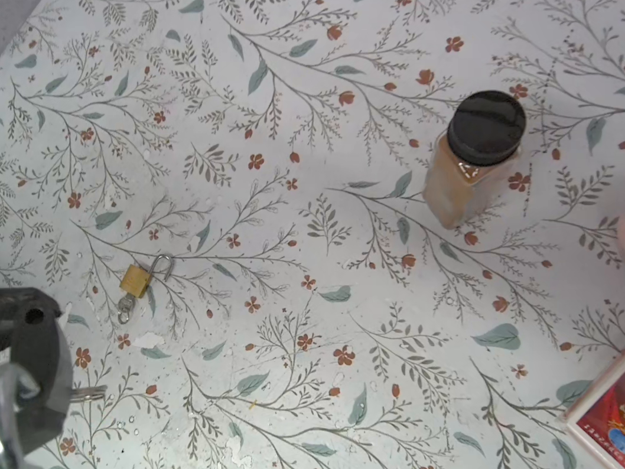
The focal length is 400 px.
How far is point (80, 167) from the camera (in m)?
0.44
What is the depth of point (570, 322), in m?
0.30
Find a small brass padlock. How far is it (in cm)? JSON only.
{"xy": [135, 283], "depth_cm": 38.5}
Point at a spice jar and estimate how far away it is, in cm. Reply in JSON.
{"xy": [478, 145], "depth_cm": 24.4}
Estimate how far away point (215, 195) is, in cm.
39.8
